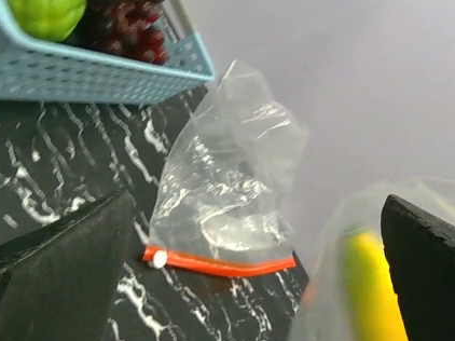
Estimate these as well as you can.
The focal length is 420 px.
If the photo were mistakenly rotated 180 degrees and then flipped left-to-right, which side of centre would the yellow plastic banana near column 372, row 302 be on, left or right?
Right

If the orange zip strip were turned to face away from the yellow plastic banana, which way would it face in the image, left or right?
Left

